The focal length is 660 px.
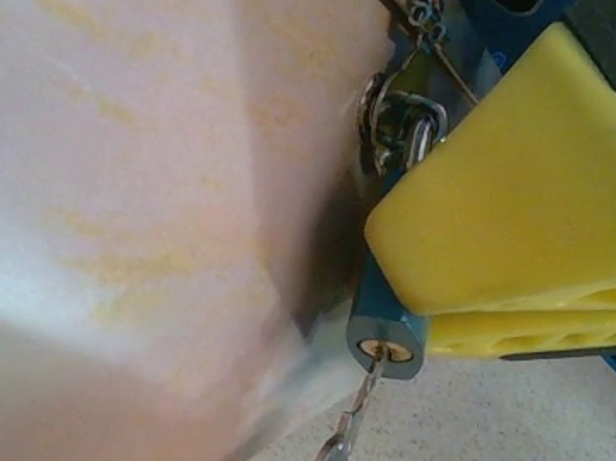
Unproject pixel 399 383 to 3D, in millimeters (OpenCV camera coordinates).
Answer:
(51, 87, 369)

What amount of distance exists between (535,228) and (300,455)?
0.721 feet

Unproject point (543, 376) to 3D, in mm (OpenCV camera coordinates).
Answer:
(184, 115, 510)

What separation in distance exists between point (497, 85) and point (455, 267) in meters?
0.024

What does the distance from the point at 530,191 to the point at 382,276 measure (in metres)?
0.024

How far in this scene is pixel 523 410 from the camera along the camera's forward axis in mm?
443

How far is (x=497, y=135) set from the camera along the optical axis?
8.6 cm

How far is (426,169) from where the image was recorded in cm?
8.9

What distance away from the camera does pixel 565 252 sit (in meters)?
0.080

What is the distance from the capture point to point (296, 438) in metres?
0.284

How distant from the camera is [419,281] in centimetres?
8.7

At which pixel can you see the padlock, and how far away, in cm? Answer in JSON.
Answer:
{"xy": [382, 335], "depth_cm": 9.2}

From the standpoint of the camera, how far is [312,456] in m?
0.281

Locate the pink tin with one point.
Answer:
(21, 210)

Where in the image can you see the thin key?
(361, 397)

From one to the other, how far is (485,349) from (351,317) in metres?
0.037

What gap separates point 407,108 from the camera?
0.109 m
